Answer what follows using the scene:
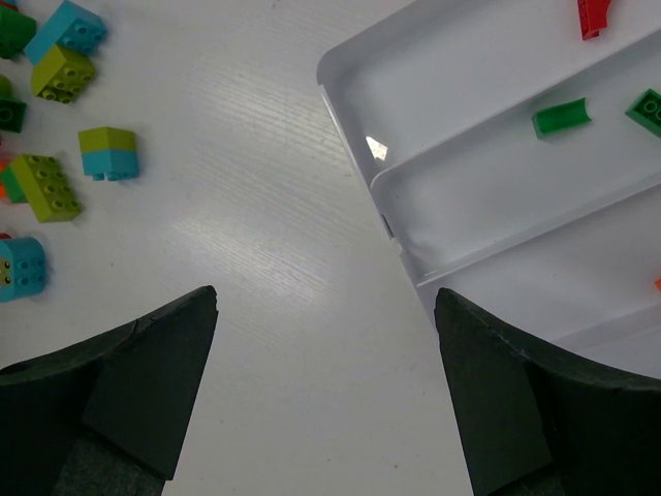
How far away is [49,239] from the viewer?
41.2 centimetres

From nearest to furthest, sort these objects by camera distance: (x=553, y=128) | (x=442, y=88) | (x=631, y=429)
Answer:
(x=631, y=429) → (x=553, y=128) → (x=442, y=88)

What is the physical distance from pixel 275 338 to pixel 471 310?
0.854ft

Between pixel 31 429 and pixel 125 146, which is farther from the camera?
pixel 125 146

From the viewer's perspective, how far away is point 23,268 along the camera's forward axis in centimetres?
39.3

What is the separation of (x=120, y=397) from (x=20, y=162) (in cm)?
39.2

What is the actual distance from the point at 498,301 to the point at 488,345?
21.5 centimetres

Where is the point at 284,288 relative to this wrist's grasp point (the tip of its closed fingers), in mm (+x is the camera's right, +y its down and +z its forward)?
(-40, 18, 195)

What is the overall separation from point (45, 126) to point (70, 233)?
107mm

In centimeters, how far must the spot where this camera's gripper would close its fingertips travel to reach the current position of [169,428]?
6.5

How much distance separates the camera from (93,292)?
40.4 cm

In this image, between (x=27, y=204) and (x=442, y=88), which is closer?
(x=442, y=88)

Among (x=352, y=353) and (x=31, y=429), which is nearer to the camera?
(x=31, y=429)

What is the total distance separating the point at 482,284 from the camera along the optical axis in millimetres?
296

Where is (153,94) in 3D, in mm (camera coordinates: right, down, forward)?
(-165, -135, 358)

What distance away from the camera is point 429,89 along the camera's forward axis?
29.3 centimetres

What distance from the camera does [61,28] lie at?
340mm

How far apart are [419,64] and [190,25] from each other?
0.650 feet

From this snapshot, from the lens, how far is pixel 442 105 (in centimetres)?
29.1

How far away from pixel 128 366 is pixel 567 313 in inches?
11.17

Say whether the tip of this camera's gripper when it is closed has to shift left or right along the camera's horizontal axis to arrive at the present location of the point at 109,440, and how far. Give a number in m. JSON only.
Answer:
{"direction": "left", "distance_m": 0.041}

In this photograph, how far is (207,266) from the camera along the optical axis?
1.190 feet

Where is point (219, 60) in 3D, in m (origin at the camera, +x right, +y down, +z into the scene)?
(-0.100, -0.155, 0.337)

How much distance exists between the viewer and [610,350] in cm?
27.7

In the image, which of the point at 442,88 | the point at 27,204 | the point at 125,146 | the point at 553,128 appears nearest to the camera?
the point at 553,128

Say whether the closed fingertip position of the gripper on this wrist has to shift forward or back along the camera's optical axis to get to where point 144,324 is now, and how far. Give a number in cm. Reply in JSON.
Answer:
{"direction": "back", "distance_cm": 4.5}

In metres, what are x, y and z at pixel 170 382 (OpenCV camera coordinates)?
(-0.045, 0.037, 0.109)
